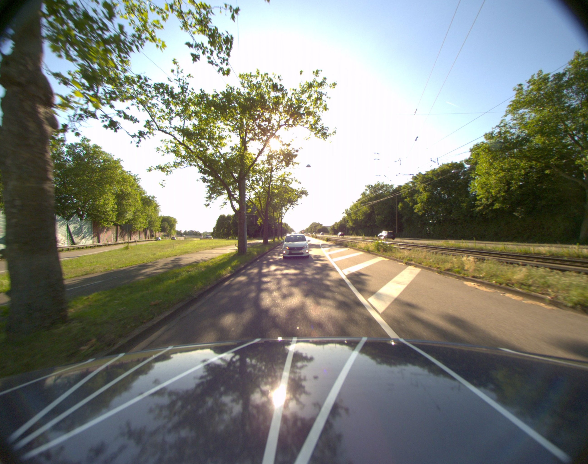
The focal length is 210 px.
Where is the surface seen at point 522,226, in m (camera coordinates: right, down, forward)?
(31.04, -1.03, 28.22)

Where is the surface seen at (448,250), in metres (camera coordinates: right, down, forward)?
(11.97, 1.24, 16.08)

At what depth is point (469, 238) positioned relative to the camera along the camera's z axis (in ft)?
109

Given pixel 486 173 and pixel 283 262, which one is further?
pixel 486 173

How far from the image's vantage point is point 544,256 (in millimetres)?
10800

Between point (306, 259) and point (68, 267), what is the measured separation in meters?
15.2

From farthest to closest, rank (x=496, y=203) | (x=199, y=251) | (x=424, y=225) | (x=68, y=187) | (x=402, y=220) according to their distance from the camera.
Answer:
1. (x=402, y=220)
2. (x=424, y=225)
3. (x=68, y=187)
4. (x=496, y=203)
5. (x=199, y=251)

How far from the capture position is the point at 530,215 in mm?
24561

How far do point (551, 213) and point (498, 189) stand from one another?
5.39 metres

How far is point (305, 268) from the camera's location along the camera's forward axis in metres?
9.62

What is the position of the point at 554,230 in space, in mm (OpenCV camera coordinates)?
(28052, -448, 22283)

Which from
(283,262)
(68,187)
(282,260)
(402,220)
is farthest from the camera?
(402,220)

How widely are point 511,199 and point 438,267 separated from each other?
28.1m

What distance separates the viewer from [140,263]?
1314cm

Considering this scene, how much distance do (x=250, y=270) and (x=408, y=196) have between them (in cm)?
6078

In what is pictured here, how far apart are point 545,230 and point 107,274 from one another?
130 ft

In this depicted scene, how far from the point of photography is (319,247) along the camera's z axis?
21650 mm

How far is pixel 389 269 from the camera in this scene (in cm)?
884

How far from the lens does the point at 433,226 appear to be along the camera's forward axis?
136 feet

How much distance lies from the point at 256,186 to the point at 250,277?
1432 cm

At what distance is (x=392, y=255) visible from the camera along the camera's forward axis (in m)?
11.4

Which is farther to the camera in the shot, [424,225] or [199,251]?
[424,225]

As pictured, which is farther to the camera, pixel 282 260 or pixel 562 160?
pixel 562 160
